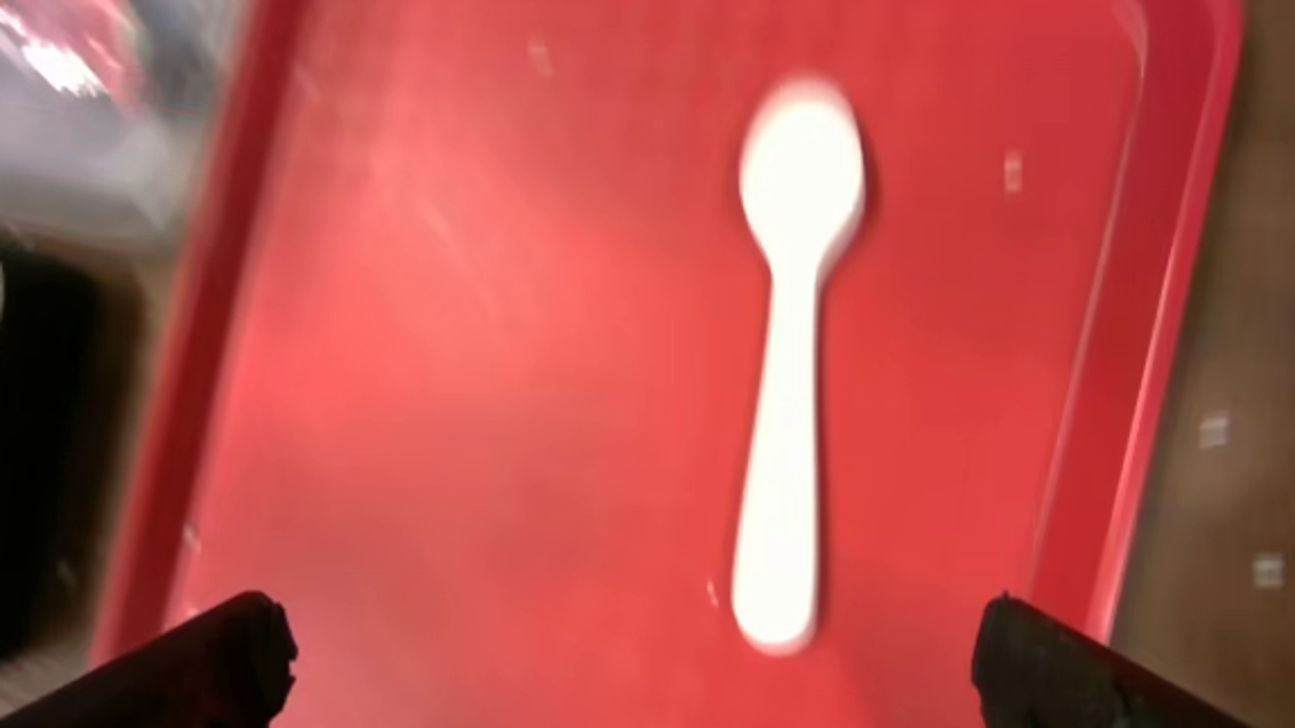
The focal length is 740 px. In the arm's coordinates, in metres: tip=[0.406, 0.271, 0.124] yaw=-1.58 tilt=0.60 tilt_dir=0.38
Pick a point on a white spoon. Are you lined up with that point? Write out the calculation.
White spoon: at (794, 387)
Going straight down, the gripper lands at: (734, 535)
Gap right in the picture: about 0.018 m
Gap up in the picture: about 0.042 m
Picture right, in the arm's axes = (cos(yaw), sin(yaw)) = (cos(-1.58), sin(-1.58)) = (-0.009, -1.000)
Picture up, in the arm's axes = (-sin(yaw), cos(yaw)) = (1.000, -0.009)
Move = gap right * picture right + gap up * picture up = 0.018 * (-0.009, -1.000) + 0.042 * (1.000, -0.009) = (0.042, -0.018) m
New position = tip + move = (0.406, 0.271) + (0.042, -0.018) = (0.448, 0.253) m
Length of the move = sqrt(0.042^2 + (-0.018)^2) = 0.046 m
Lined up (within 0.02 m)? 0.046 >= 0.02, so no
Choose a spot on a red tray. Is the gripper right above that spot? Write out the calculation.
Red tray: at (435, 365)
Going straight down, the gripper lands at: (734, 535)
Gap right in the picture: about -0.098 m
Gap up in the picture: about 0.052 m
Picture right, in the arm's axes = (cos(yaw), sin(yaw)) = (cos(-1.58), sin(-1.58)) = (-0.009, -1.000)
Picture up, in the arm's axes = (-sin(yaw), cos(yaw)) = (1.000, -0.009)
Move = gap right * picture right + gap up * picture up = -0.098 * (-0.009, -1.000) + 0.052 * (1.000, -0.009) = (0.053, 0.098) m
New position = tip + move = (0.406, 0.271) + (0.053, 0.098) = (0.459, 0.369) m
Length of the move = sqrt(0.053^2 + 0.098^2) = 0.111 m
Lined up (within 0.02 m)? 0.111 >= 0.02, so no
